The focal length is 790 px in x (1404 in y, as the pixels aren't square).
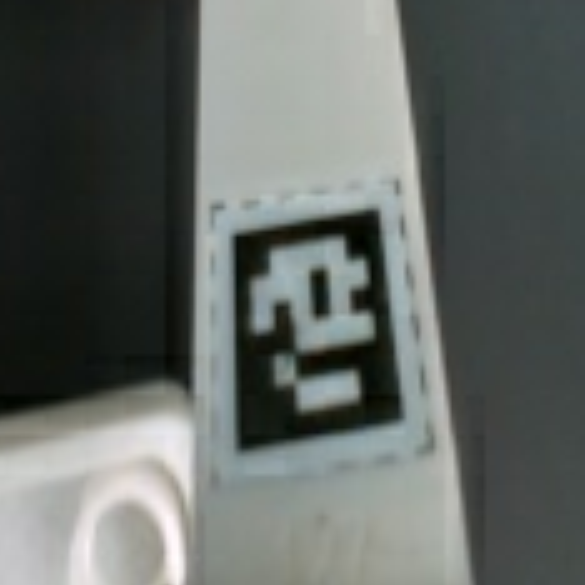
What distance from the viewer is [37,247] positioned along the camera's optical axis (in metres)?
0.247

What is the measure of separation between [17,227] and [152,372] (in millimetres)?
49

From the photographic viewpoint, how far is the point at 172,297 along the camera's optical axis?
25.4 centimetres

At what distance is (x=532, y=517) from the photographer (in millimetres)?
279

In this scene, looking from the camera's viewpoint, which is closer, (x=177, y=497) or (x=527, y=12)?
(x=177, y=497)

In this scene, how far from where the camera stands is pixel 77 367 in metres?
0.251

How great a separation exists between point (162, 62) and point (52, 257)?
1.92 inches

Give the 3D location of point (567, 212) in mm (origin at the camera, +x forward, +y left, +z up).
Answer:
(273, -95, 16)

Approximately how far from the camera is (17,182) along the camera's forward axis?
24.5 centimetres

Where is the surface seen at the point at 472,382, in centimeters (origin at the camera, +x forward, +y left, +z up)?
(27.2, -6.2, -1.7)

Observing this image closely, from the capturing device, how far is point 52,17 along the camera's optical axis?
24.4cm

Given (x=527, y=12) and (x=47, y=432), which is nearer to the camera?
(x=47, y=432)

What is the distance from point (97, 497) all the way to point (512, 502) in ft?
0.465

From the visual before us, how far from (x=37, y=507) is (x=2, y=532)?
1.1 cm

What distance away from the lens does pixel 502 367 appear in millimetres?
273

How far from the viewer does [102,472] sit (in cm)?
22.9

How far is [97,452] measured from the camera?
227 millimetres

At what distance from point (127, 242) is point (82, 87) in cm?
3.0

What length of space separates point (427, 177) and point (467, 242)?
0.062 ft

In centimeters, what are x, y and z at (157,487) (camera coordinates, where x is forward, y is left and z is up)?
(23.1, 3.9, -3.2)

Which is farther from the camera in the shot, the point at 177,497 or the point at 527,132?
the point at 527,132
